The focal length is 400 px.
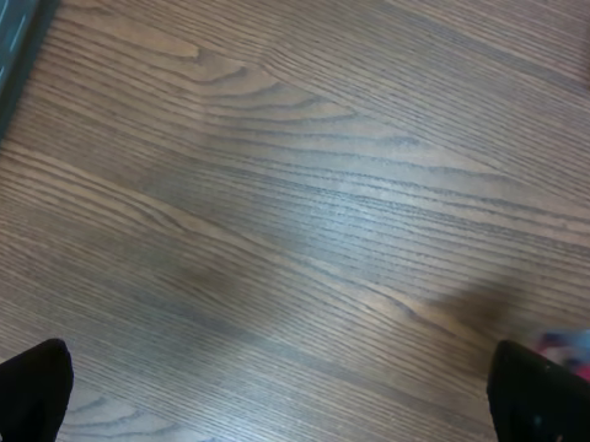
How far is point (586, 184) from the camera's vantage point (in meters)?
0.334

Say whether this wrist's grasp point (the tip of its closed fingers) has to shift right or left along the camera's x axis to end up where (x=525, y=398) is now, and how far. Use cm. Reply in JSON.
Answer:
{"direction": "right", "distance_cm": 4.9}

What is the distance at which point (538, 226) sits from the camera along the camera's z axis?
13.07 inches

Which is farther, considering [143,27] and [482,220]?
[482,220]

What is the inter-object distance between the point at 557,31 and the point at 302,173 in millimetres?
234

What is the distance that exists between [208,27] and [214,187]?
124 millimetres

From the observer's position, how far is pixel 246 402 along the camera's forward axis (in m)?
0.316

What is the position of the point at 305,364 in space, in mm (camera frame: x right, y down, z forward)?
(8, 114, 319)

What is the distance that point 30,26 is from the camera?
263 mm

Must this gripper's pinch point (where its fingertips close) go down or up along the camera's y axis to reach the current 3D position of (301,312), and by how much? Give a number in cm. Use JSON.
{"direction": "down", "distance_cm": 3.9}

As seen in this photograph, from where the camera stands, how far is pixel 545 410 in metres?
0.071

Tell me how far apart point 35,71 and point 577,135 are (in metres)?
0.433

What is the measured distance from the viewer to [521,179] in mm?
330

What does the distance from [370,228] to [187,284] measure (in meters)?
0.151

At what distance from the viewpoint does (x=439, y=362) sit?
328 mm

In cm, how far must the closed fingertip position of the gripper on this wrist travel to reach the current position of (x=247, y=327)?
22.8

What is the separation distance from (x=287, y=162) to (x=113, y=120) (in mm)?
139

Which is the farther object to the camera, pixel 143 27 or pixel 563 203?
pixel 563 203

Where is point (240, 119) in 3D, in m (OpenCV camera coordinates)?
(-0.043, -0.079, 0.310)

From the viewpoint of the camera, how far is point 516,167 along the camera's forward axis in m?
0.329

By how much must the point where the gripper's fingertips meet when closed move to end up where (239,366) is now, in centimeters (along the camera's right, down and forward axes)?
(-3.8, 8.2, 22.0)

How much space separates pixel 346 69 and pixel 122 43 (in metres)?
0.175

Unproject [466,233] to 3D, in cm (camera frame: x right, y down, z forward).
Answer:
(13.7, 1.0, 32.7)

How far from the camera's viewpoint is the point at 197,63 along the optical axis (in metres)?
0.306
